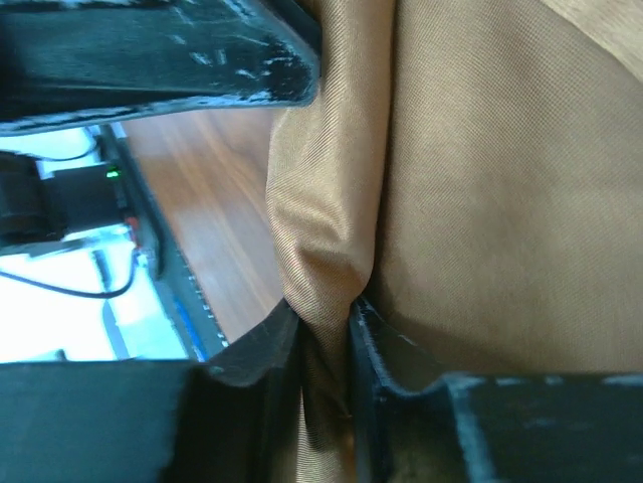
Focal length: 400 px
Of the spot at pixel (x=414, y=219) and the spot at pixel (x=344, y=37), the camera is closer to the spot at pixel (x=344, y=37).
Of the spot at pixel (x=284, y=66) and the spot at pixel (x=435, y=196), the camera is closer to the spot at pixel (x=284, y=66).
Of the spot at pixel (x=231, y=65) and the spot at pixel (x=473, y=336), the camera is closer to the spot at pixel (x=231, y=65).
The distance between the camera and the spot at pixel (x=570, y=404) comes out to 3.2 centimeters.
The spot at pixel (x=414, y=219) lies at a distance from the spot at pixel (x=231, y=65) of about 6.5 centimeters.
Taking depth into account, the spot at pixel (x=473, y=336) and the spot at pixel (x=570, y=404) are 8.3 centimeters apart.
